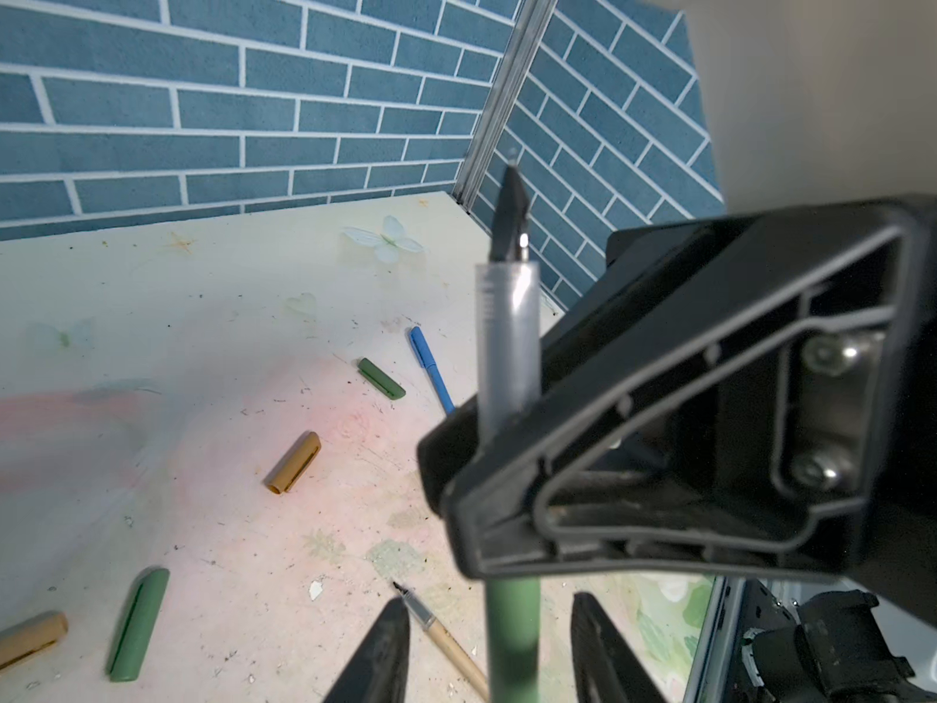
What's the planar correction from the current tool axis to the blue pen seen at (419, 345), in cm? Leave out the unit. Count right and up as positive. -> -8, -9
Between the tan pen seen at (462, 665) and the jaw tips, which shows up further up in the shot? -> the jaw tips
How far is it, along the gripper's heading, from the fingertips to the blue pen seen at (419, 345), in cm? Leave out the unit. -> 39
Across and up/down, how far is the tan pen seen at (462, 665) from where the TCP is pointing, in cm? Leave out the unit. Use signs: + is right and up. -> -2, -24
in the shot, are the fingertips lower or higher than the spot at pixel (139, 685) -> higher
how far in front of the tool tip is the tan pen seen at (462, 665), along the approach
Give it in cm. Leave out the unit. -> 13
